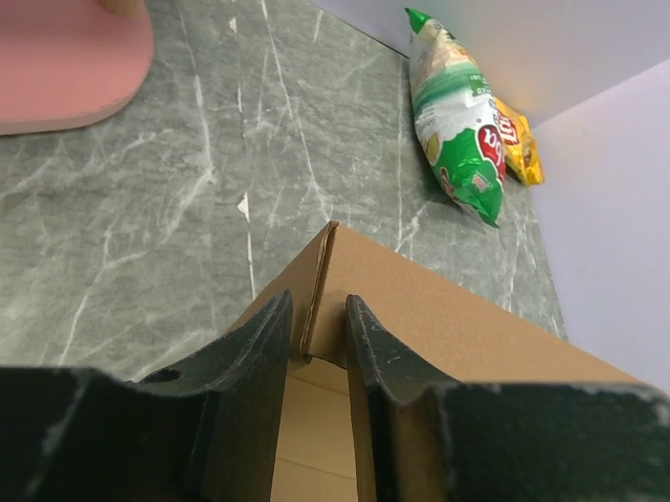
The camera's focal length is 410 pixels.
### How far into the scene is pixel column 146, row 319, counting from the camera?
About 278 mm.

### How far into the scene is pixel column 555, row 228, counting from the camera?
About 763 mm.

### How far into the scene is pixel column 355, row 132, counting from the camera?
About 481 mm.

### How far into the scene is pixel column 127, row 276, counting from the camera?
About 278 mm.

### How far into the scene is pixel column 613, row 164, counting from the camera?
About 699 mm.

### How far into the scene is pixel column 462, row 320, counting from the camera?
About 185 mm.

